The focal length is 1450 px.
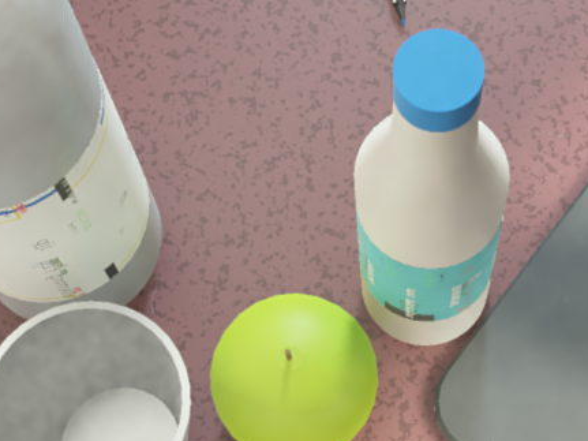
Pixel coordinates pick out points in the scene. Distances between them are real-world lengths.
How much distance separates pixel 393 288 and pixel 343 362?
3.8 centimetres

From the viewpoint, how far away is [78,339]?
2.043 feet

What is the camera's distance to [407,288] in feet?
1.960

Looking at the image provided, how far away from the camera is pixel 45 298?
0.646m

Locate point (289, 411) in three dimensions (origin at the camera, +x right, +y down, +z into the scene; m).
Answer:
(-0.002, 0.079, 0.605)

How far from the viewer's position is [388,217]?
54.1 centimetres

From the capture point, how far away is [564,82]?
0.716 meters

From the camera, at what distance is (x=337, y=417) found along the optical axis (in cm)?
61.0

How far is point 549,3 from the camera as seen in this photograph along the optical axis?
73.2 cm

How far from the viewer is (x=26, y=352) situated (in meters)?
0.609

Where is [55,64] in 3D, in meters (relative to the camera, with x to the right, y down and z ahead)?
(-0.081, -0.053, 0.492)

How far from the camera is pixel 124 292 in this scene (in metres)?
0.679

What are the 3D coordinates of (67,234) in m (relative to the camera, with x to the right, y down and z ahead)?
(-0.091, 0.005, 0.588)
